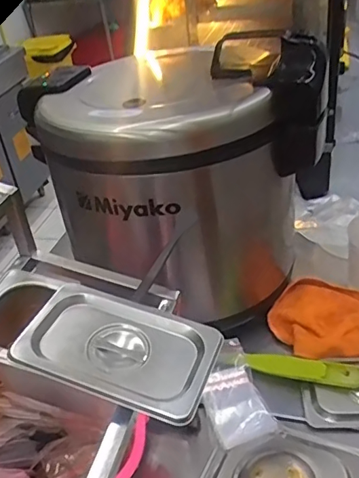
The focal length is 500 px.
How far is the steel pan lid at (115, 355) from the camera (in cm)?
45.5
